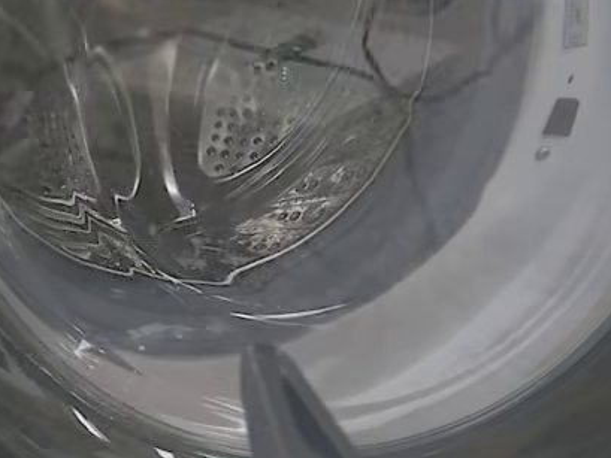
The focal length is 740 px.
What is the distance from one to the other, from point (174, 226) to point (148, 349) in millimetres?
79

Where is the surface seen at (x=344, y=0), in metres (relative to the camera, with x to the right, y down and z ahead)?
(0.018, -0.121, 0.426)

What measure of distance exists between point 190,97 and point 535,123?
0.642 ft

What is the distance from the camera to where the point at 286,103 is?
44.2cm

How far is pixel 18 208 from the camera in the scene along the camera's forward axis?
0.40 metres

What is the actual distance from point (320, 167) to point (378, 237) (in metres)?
0.06

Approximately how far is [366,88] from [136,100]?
0.13 m

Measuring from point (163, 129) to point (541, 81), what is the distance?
0.694 ft

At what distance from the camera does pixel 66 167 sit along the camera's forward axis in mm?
413

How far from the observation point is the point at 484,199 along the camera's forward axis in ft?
1.55

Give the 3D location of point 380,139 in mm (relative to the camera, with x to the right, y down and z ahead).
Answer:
(42, -52, 469)

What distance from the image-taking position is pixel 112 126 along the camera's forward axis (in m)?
0.41

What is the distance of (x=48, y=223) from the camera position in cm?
41.8

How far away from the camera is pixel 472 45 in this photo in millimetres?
451

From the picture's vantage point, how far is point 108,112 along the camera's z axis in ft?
1.35

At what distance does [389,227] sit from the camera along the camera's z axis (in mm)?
484

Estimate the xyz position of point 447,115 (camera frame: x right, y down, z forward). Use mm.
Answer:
(79, -64, 467)
